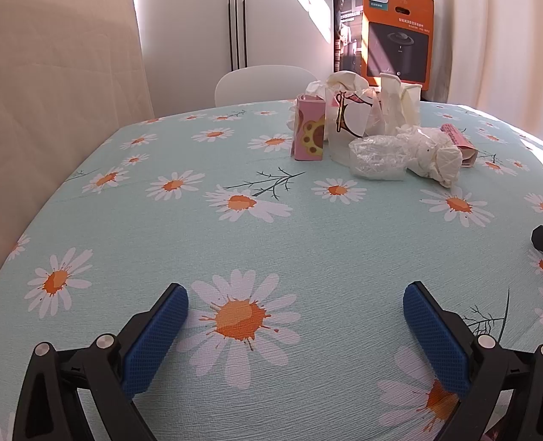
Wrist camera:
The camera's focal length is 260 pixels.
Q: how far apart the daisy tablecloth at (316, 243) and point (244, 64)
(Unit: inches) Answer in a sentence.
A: As the crow flies, the daisy tablecloth at (316, 243) to point (244, 64) is 47.5 in.
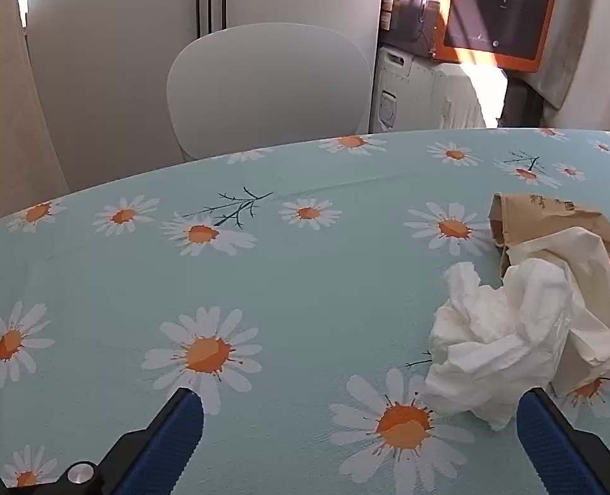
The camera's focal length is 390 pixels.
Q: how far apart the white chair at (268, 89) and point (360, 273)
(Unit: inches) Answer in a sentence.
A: As the crow flies, the white chair at (268, 89) to point (360, 273) is 22.4 in.
